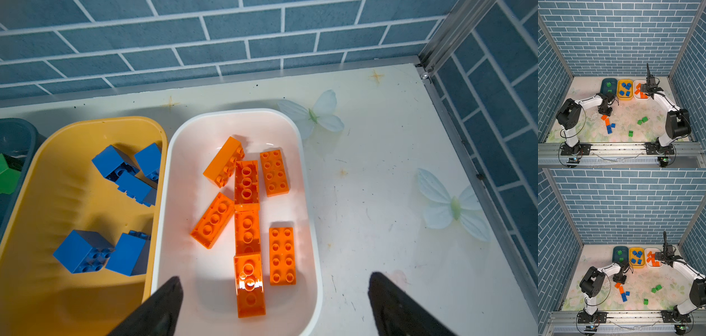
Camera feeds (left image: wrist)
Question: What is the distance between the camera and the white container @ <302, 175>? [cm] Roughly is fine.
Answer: 22

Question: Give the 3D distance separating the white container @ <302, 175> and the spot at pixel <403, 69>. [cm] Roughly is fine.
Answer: 31

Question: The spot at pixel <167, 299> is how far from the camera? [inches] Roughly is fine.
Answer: 3

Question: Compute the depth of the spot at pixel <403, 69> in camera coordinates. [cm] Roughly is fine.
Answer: 36

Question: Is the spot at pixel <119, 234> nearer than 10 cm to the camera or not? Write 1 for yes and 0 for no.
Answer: 0

